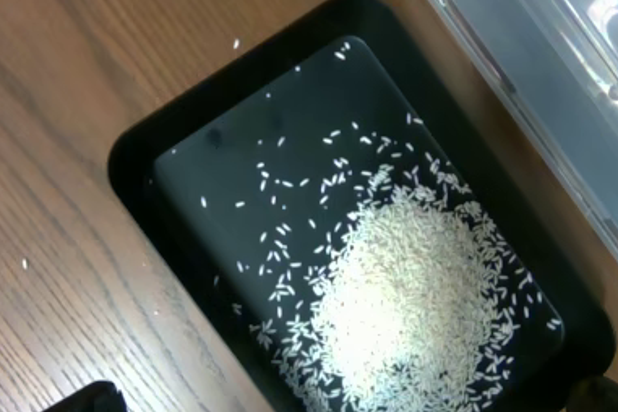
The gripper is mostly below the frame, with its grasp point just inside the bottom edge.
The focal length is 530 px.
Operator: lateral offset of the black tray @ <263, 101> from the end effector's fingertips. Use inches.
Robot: Approximately 2.0 inches left.
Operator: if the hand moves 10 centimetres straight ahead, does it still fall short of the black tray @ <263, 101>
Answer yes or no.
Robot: Yes
